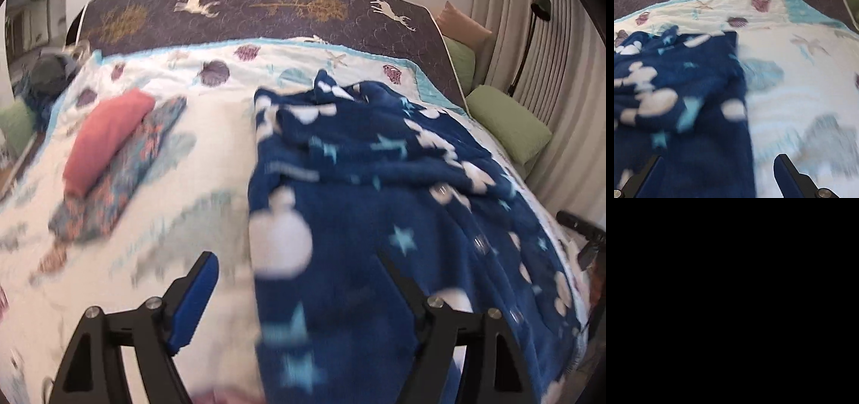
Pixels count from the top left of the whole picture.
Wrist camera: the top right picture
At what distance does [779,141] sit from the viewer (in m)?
0.207

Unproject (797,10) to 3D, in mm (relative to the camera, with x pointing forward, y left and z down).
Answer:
(727, -278, -398)

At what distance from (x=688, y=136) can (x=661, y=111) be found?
0.051 meters

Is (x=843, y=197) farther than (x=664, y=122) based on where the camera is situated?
No

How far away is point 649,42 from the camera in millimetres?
458

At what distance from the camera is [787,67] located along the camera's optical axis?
339 mm

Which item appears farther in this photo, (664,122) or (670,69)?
(670,69)

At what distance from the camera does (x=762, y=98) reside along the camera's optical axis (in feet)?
0.866

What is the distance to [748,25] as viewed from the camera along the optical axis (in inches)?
26.43

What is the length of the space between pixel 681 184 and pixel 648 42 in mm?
445

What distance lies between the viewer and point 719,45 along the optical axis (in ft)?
1.075

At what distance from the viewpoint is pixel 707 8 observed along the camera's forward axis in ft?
2.405

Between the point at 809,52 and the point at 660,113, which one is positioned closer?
the point at 660,113

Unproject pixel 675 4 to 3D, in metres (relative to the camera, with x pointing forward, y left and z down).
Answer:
(0.761, 0.280, -0.454)

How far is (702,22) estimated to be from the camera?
0.703m

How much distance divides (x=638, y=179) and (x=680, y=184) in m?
0.084

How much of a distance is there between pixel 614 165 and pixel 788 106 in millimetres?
236

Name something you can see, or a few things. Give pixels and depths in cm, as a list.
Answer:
- white quilt (823, 93): 28.5 cm
